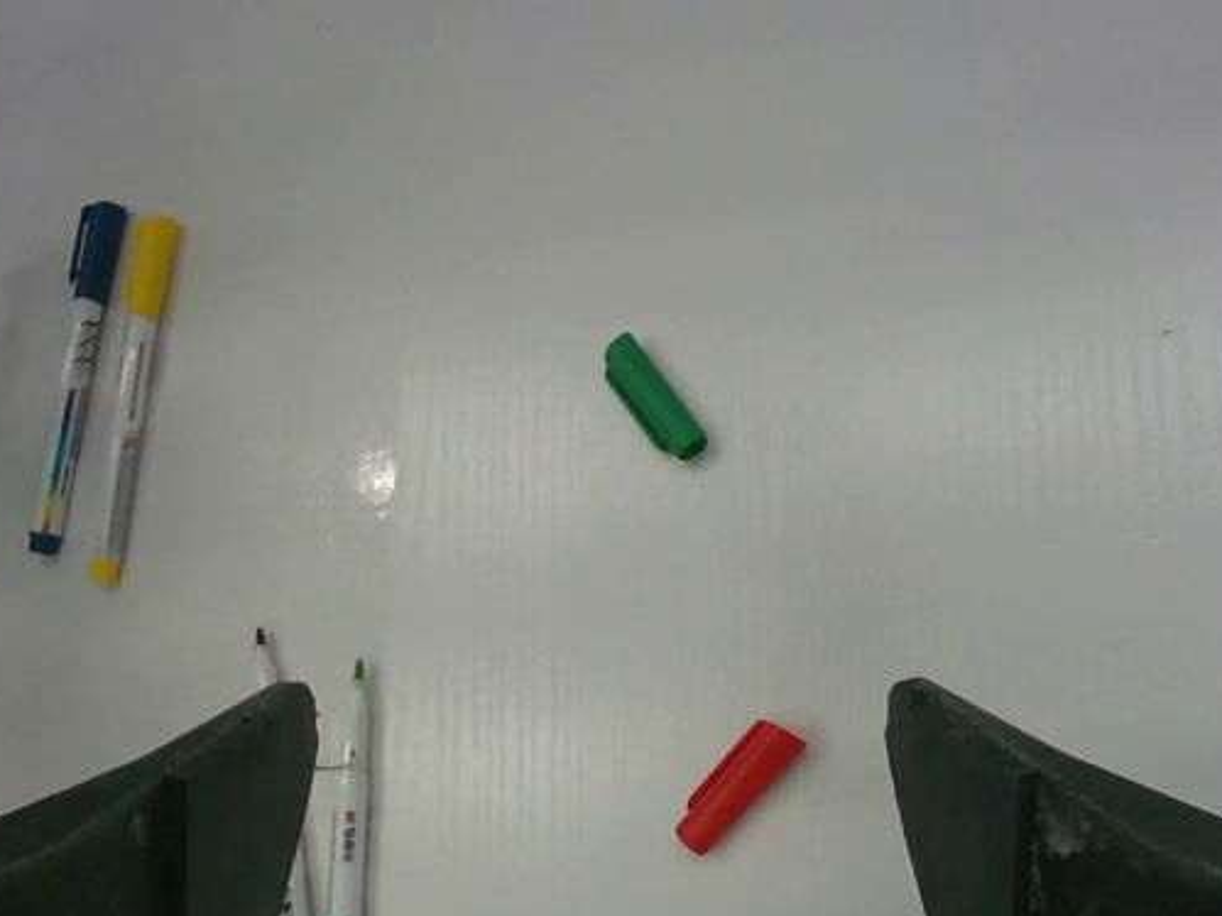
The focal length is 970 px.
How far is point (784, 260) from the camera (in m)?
0.280
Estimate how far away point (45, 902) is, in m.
0.078
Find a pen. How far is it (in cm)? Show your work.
Pixel: (96, 246)
Edge pixels: (37, 551), (105, 205)
Span in pixels = sqrt((105 - 37)^2 + (551 - 205)^2) = 353 px
Actual span: about 13.7 cm
Distance from the camera = focal length * actual span / span in pixels = 970 * 13.7 / 353 = 37.6 cm
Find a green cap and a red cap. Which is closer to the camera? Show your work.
Green cap: at (635, 378), depth: about 28.0 cm
Red cap: at (767, 748), depth: about 25.1 cm
Compare the depths: 25.1 < 28.0
Closer: red cap
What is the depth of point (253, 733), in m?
0.124
